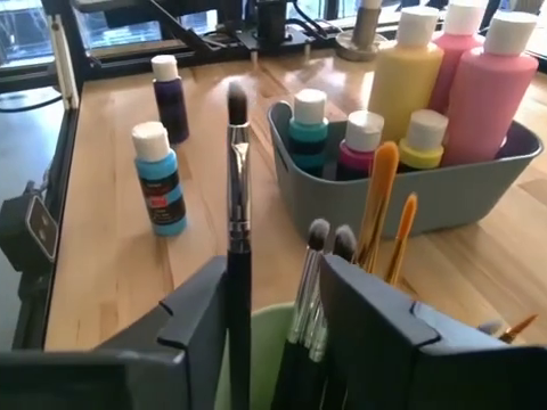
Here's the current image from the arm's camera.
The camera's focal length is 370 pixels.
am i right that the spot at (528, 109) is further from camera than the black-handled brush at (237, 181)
yes

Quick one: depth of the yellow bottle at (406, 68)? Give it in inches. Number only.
11.4

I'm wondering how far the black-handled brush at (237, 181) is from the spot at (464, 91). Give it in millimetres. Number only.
261

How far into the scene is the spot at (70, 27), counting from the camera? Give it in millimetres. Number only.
565

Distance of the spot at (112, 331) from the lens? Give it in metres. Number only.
0.254

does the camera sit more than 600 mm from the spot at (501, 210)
no

